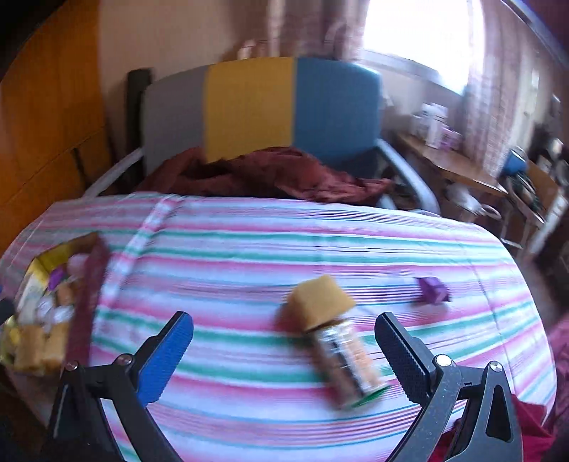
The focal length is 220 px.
Q: open gripper how much for the loose yellow sponge (centimeters)? A rough figure will do.
A: around 7cm
Q: When you look at this photo, can you tell me which of the two, the wrapped snack bar or the loose yellow sponge, is positioned farther away from the camera that took it?
A: the loose yellow sponge
Q: The loose yellow sponge near (320, 297) and the wrapped snack bar near (346, 358): distance (centimeters)? A rough figure will do.
A: around 8cm
